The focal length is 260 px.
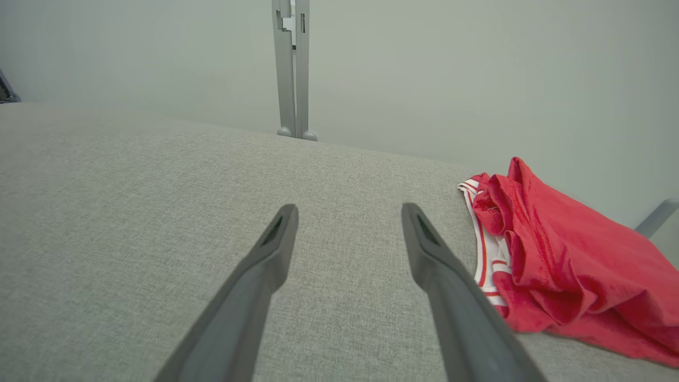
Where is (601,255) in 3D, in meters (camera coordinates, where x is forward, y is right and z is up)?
(0.207, 0.216, -0.054)

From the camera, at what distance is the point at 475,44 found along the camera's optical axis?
513mm

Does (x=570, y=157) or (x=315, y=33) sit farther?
(x=570, y=157)

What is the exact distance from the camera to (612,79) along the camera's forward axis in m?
0.50

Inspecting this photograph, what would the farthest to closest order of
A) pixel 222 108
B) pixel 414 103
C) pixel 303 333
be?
pixel 222 108, pixel 414 103, pixel 303 333

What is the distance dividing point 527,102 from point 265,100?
60.9cm

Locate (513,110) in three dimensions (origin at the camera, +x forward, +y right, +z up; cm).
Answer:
(57.3, 38.6, 17.7)

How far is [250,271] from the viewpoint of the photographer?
0.08 meters

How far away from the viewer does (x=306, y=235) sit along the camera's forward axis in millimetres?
232

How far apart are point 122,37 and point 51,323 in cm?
77.7

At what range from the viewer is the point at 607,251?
212 millimetres

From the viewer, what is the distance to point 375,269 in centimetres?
21.1

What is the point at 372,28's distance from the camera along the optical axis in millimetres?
532

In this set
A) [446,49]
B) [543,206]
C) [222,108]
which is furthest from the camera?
[222,108]

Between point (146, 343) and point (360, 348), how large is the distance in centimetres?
13.2

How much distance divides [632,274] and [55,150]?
59.9 centimetres

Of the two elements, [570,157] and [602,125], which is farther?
[570,157]

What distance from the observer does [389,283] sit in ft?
0.67

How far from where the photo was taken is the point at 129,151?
0.31 meters

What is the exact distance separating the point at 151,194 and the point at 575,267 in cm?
36.4

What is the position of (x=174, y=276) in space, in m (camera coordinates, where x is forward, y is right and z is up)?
(0.189, -0.121, -0.063)

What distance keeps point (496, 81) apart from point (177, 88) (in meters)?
0.79

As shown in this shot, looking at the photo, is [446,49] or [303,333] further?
[446,49]
